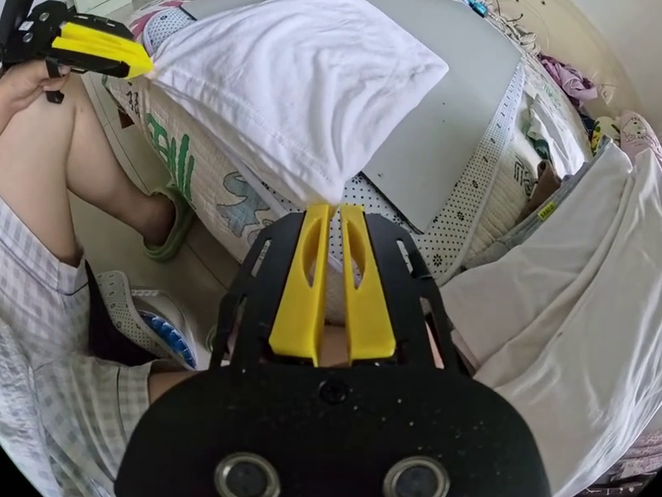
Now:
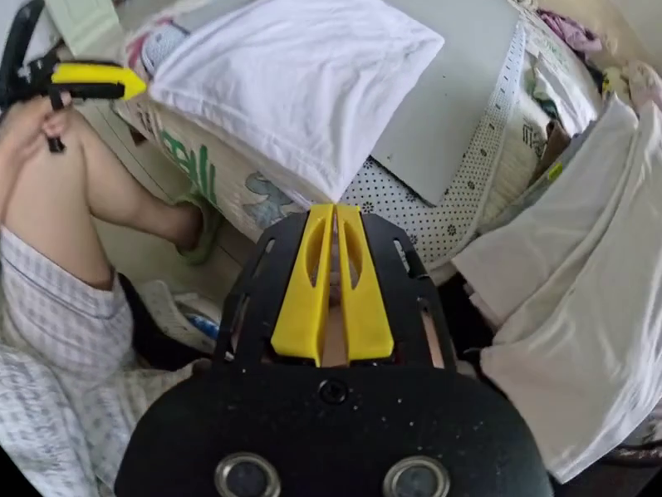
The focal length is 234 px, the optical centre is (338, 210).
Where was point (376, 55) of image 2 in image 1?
[383, 70]
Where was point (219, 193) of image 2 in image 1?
[195, 189]
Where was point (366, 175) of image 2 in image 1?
[354, 190]
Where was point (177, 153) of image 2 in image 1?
[159, 139]
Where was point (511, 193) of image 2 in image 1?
[498, 229]
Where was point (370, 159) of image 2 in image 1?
[361, 174]
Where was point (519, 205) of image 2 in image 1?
[506, 242]
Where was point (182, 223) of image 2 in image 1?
[153, 216]
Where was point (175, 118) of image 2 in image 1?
[163, 100]
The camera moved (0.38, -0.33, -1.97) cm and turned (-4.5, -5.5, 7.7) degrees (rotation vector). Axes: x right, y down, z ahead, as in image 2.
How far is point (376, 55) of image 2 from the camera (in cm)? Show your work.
In image 1: (383, 70)
Lens distortion: too large to triangulate
Depth ≈ 26.0 cm
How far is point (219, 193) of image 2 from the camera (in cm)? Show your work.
In image 1: (195, 189)
Lens distortion: too large to triangulate
Depth ≈ 33.4 cm
